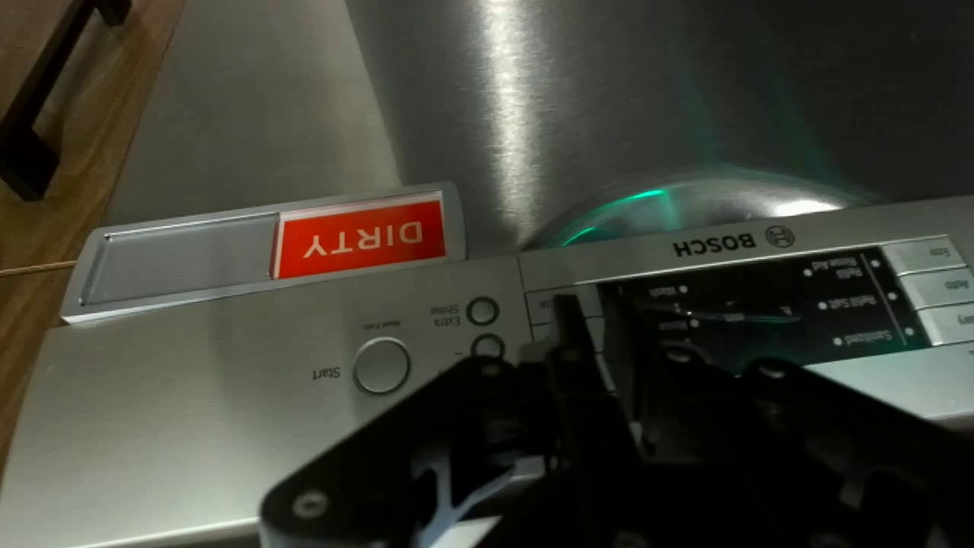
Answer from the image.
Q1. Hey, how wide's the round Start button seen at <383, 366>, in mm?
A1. 22 mm.

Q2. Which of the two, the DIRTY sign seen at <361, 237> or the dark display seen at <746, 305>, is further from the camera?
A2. The DIRTY sign.

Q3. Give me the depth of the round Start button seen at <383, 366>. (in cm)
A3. 21.4 cm.

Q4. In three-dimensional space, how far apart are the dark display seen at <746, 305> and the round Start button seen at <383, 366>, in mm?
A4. 144 mm.

